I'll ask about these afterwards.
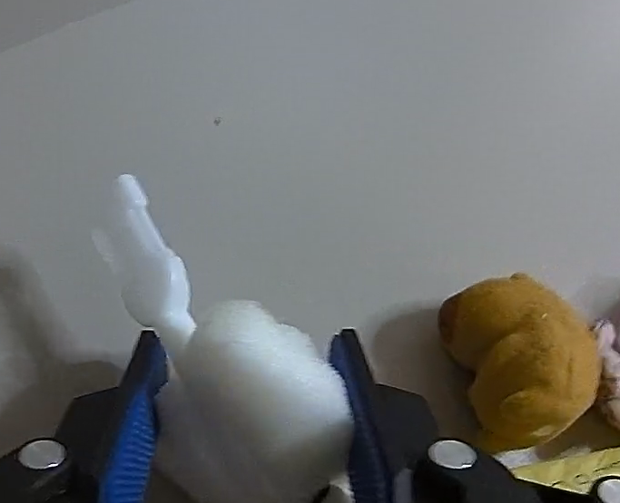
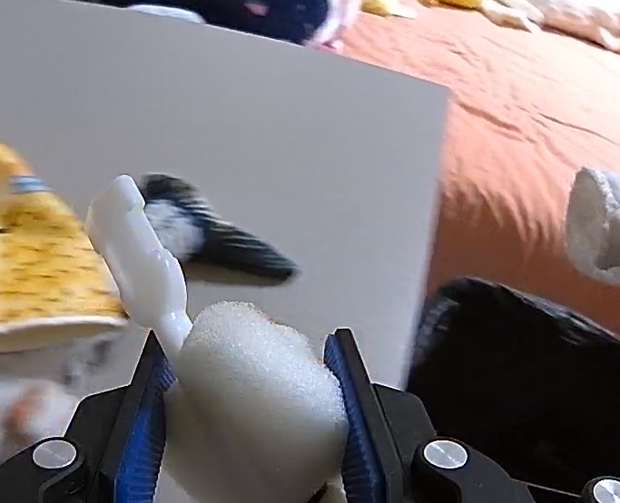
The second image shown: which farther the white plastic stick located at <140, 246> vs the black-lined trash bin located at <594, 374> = black-lined trash bin
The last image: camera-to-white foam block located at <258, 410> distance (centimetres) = 10.0
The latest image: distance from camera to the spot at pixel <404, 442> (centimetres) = 8.8
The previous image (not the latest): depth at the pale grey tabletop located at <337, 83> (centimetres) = 20.8
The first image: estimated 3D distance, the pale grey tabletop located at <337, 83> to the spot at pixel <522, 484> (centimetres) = 16.6
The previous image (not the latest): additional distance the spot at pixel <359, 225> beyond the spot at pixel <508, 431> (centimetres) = 4.8
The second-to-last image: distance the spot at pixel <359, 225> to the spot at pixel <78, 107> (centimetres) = 10.3
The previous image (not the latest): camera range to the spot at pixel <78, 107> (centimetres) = 17.6
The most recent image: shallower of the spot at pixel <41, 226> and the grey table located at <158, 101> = spot at pixel <41, 226>
